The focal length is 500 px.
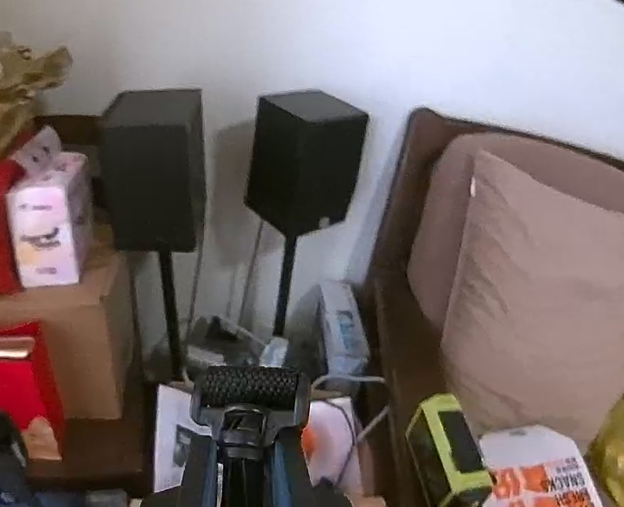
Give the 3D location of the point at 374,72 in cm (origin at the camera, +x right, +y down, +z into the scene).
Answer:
(12.8, -35.4, 92.9)

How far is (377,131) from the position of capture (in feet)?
3.244

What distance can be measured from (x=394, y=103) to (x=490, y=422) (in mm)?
628

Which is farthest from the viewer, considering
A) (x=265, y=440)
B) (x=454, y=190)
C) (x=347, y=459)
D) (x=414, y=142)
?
(x=414, y=142)

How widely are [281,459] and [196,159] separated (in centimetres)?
65.8

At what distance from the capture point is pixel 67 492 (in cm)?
69.4

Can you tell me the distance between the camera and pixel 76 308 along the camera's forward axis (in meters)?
0.647

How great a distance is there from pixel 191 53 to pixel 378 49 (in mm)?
350

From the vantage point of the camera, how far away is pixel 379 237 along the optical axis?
107.0cm

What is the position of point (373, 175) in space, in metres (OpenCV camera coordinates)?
(0.129, -0.164, 1.039)

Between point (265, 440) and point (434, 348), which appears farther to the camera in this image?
point (434, 348)

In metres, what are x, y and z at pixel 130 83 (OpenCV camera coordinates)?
(-0.328, -0.329, 0.863)

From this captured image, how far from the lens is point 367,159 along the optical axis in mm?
1018

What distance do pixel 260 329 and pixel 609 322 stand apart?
2.570 feet

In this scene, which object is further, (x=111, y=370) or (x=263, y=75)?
(x=263, y=75)

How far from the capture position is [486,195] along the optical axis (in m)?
0.834

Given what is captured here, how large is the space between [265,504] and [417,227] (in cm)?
95.5

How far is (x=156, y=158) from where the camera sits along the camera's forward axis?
0.662 metres

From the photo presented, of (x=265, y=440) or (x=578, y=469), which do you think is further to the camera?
(x=578, y=469)

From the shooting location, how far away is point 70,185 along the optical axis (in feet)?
2.082

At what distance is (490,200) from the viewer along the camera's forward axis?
2.720 feet

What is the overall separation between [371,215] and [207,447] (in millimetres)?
999

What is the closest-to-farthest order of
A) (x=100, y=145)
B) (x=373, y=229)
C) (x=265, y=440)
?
(x=265, y=440) < (x=100, y=145) < (x=373, y=229)
